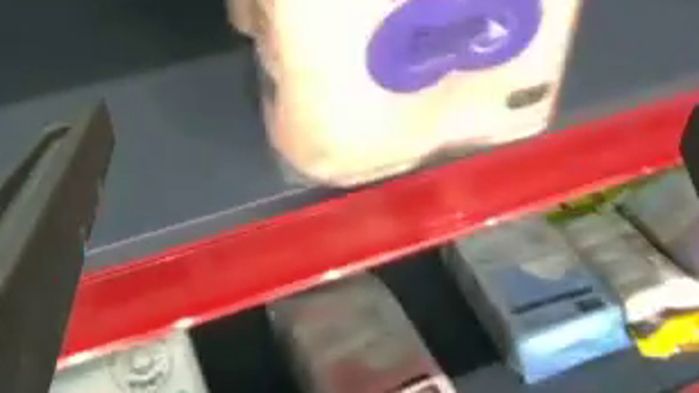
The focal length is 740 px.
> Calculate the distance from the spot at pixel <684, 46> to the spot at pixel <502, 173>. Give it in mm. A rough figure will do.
129 millimetres
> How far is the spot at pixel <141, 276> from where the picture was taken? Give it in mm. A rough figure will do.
331 millimetres
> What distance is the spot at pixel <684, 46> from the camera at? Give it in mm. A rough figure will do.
408 millimetres
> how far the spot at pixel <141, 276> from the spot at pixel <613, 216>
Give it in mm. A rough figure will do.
605 millimetres
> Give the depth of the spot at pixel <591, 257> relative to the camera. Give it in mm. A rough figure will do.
774 millimetres
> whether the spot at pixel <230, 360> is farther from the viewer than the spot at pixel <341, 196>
yep
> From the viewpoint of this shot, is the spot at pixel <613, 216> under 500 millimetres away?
nope
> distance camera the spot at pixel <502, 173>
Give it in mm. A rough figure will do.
384 millimetres
